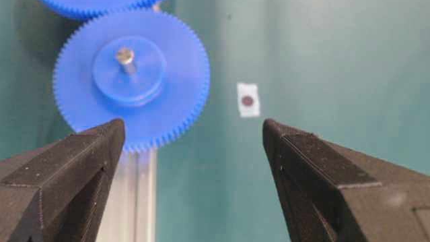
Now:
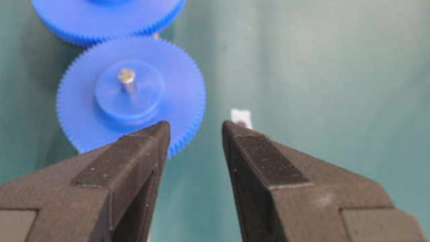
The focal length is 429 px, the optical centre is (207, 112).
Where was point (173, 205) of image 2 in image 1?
[179, 186]
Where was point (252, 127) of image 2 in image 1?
[260, 103]
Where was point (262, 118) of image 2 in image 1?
[271, 93]
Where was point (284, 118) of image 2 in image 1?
[293, 92]
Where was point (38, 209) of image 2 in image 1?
on the gripper
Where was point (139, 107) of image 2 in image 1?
[140, 88]
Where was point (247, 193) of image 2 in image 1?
on the gripper
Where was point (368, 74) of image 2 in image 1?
[383, 42]
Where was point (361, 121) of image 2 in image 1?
[375, 94]
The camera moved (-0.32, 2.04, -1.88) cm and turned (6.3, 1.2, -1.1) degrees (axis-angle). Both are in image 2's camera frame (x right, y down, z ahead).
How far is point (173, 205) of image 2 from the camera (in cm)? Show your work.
Same point in image 1: (179, 186)
Lens distortion: small
Corrected for the turn = (179, 186) rotated by (-6.3, -1.2, 1.1) degrees = (167, 235)
Parallax in y = 235 - 205 = 30 px
Pixels from centre = 235 - 112 = 123 px
Depth = (focal length * move down - pixels from centre * move ahead) / parallax = (429 * 2.04 - 123 * (-1.88)) / 30 = (875.16 - (-231.24)) / 30 = 1106.4 / 30 = 36.9 cm
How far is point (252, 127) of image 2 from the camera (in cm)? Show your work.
Same point in image 1: (260, 103)
Lens distortion: small
Corrected for the turn = (260, 103) rotated by (-6.3, -1.2, 1.1) degrees = (251, 151)
Parallax in y = 151 - 127 = 24 px
Pixels from centre = 151 - 112 = 39 px
Depth = (focal length * move down - pixels from centre * move ahead) / parallax = (429 * 2.04 - 39 * (-1.88)) / 24 = (875.16 - (-73.32)) / 24 = 948.48 / 24 = 39.5 cm
